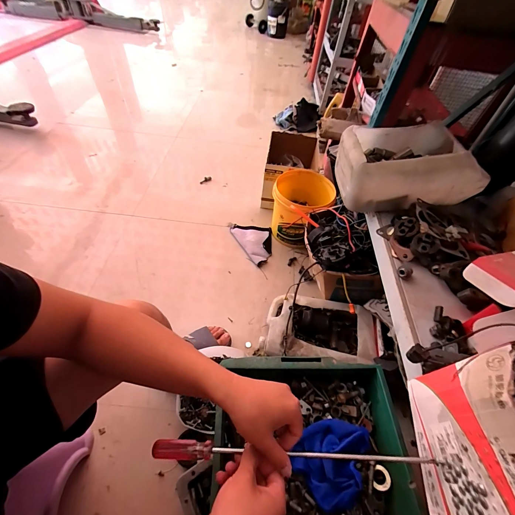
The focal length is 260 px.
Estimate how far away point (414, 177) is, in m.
0.642
